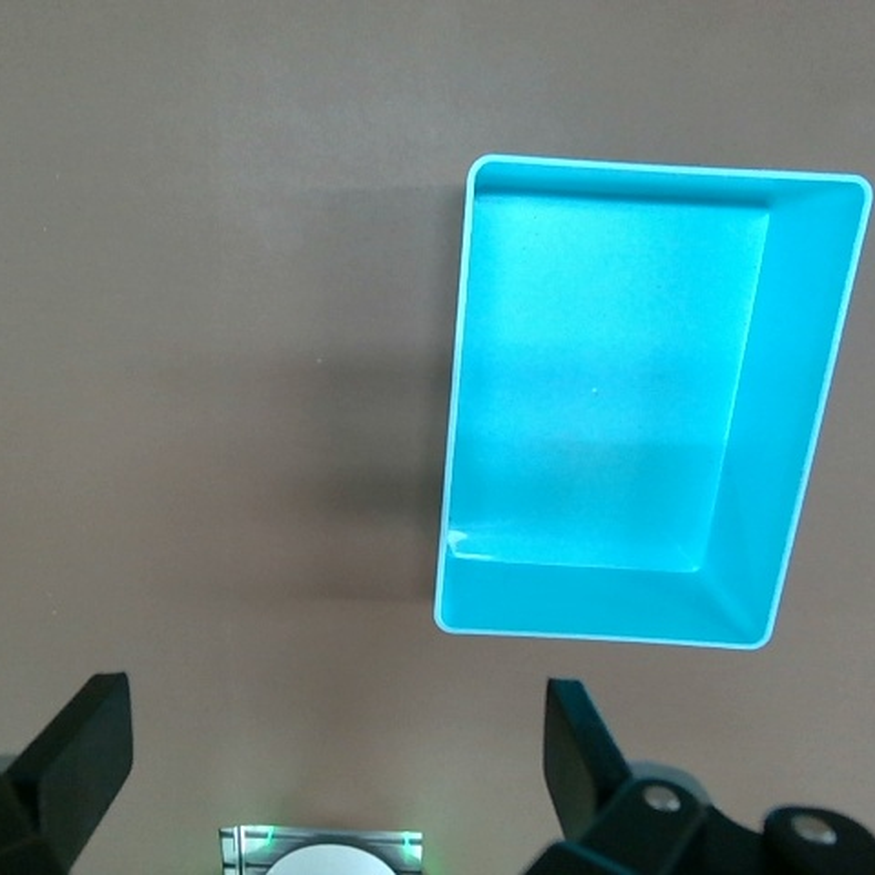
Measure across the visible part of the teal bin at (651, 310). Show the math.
Actual size ~ 25.1 cm
Edge pixels: (453, 388), (820, 416)
Apparent size = sqrt((820 - 453)**2 + (416 - 388)**2) = 368 px
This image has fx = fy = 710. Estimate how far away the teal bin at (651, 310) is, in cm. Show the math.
Depth = focal length * actual size / apparent size = 710 * 25.1 / 368 = 48.4 cm
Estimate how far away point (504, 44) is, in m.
0.49
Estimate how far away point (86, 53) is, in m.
0.50
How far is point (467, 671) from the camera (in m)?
0.62
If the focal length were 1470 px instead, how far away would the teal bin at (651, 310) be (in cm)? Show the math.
Depth = focal length * actual size / apparent size = 1470 * 25.1 / 368 = 100.3 cm
